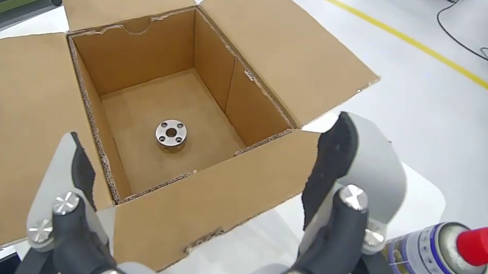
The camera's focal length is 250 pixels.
- Work out whether the spray can near (445, 254) or the round metal flange near (171, 131) is the more distant one.
- The round metal flange
- Do you know how wide the round metal flange near (171, 131) is?
- Roughly 55 millimetres
